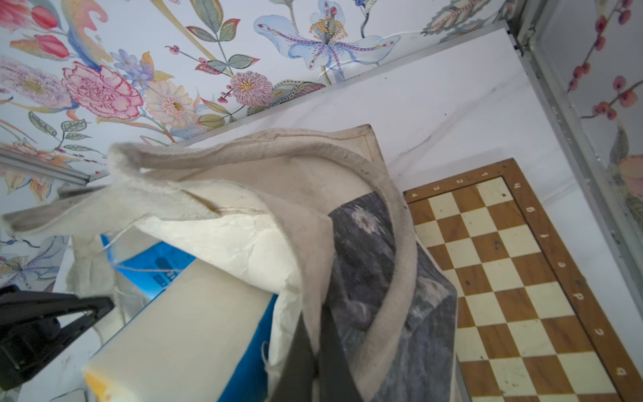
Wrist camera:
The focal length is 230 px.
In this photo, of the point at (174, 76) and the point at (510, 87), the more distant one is the point at (174, 76).
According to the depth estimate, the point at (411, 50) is 39.8 centimetres from the camera.
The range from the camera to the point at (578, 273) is 20.3 centimetres.
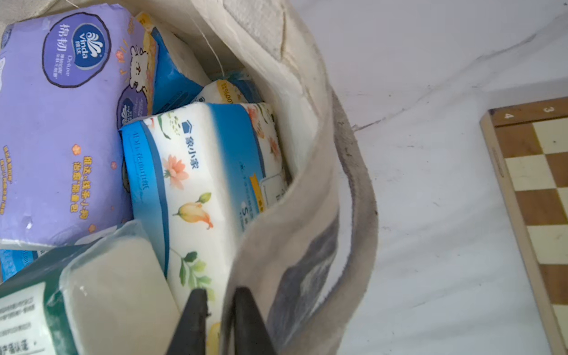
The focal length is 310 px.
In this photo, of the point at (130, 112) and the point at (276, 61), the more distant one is the point at (130, 112).
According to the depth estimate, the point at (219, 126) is 13.8 centimetres from the camera.
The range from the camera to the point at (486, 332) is 31.7 centimetres.
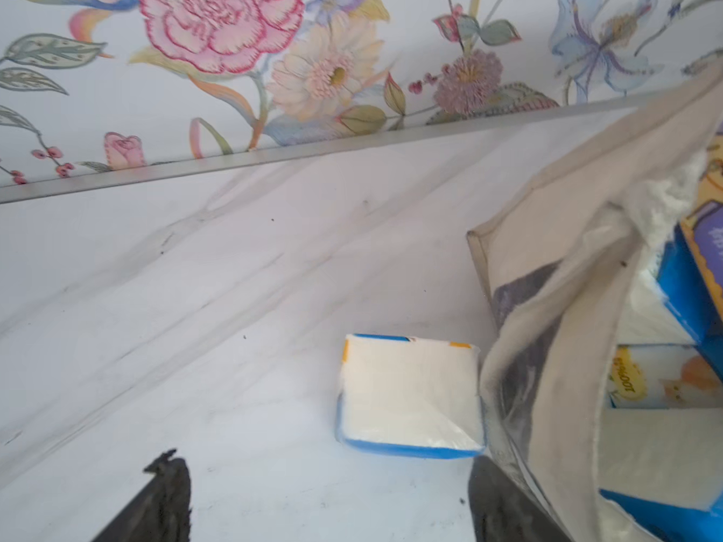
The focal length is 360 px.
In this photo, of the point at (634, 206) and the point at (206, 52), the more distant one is the point at (206, 52).
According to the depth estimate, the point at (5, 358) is 33.6 centimetres from the camera.
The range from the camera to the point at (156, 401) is 33.5 centimetres.
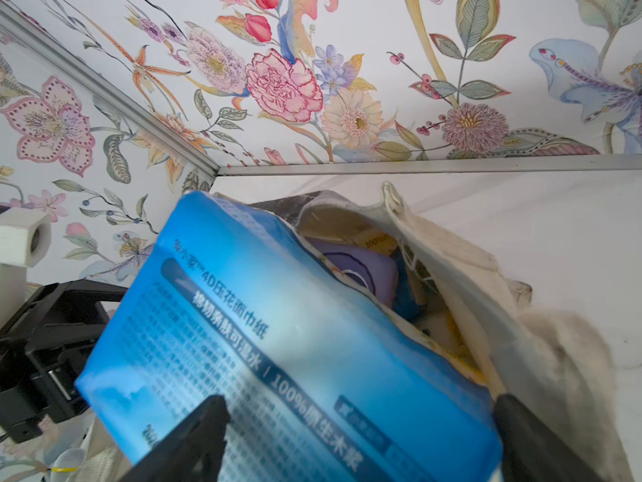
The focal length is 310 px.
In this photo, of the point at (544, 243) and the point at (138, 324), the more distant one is the point at (544, 243).
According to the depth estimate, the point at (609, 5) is 24.0 centimetres from the camera.
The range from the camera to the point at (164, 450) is 7.9 centimetres.
